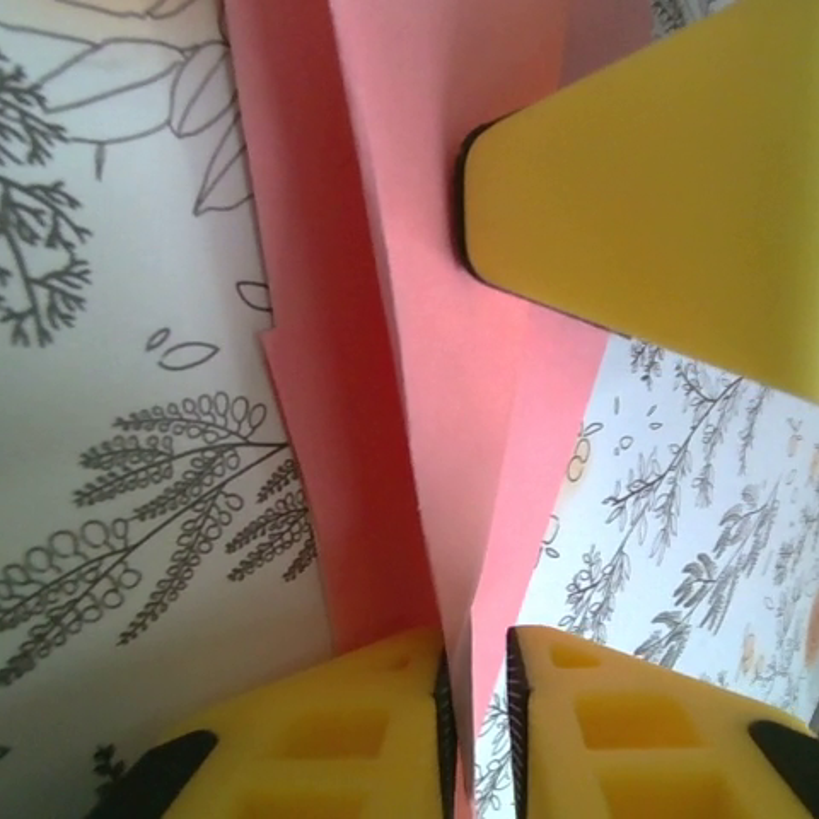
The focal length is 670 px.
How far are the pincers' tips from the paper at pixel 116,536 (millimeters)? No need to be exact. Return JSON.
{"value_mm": 52}
